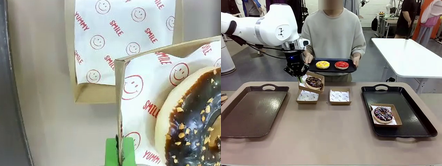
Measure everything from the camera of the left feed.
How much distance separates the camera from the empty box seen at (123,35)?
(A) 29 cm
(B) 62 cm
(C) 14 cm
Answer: (A)
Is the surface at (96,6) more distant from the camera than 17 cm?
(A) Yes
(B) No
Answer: (A)
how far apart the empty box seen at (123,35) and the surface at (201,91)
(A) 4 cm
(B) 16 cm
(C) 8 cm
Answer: (B)
